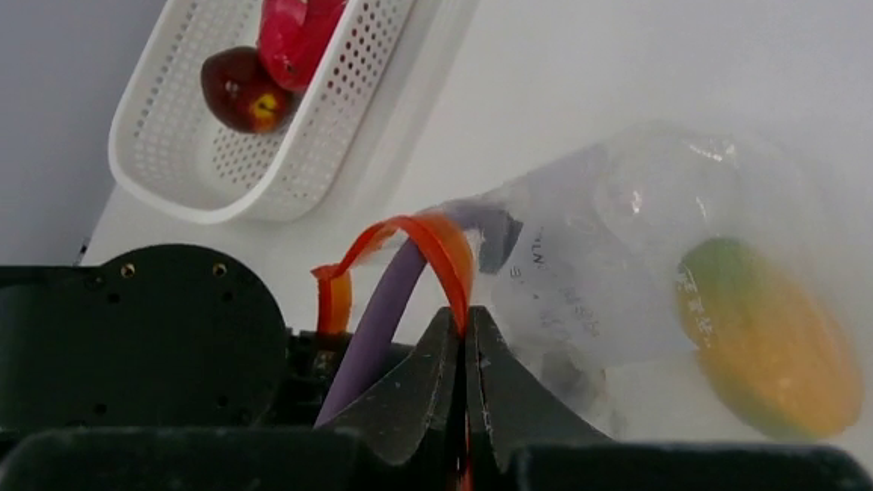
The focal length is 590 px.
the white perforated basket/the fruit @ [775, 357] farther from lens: white perforated basket
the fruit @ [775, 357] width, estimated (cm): 7.7
